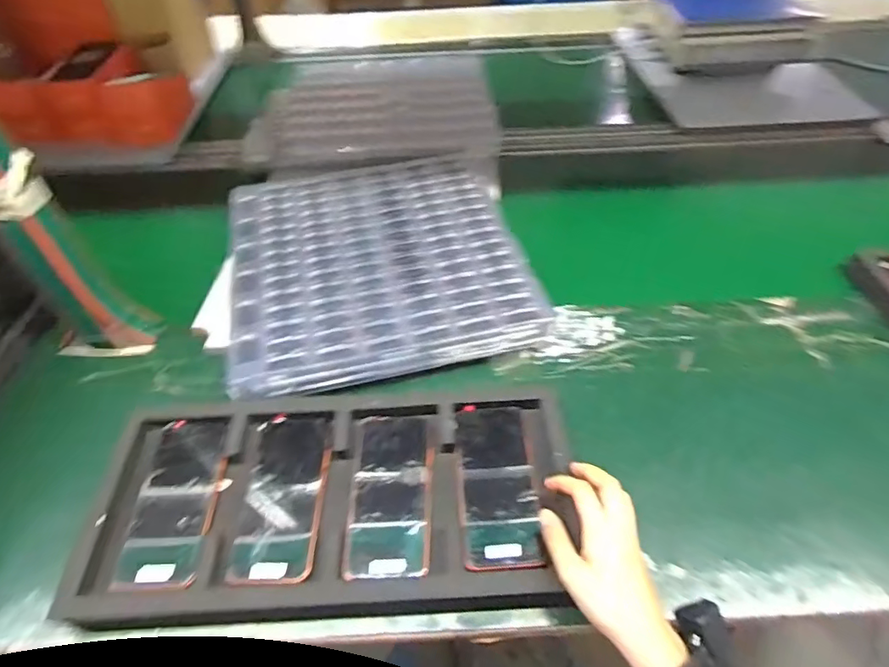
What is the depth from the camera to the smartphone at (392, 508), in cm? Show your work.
Opposite edges: (388, 415), (383, 578)
True size parallel to the image plane ≈ 16.6 cm
Size in pixels = √((388 - 383)² + (578 - 415)²) = 163 px
Focal length ≈ 530 px
Depth = focal length × true size / size in pixels = 530 × 16.6 / 163 = 54.0 cm
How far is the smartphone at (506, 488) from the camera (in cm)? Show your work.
Opposite edges: (494, 406), (506, 569)
True size parallel to the image plane ≈ 16.7 cm
Size in pixels = √((506 - 494)² + (569 - 406)²) = 163 px
Depth = focal length × true size / size in pixels = 530 × 16.7 / 163 = 54.3 cm
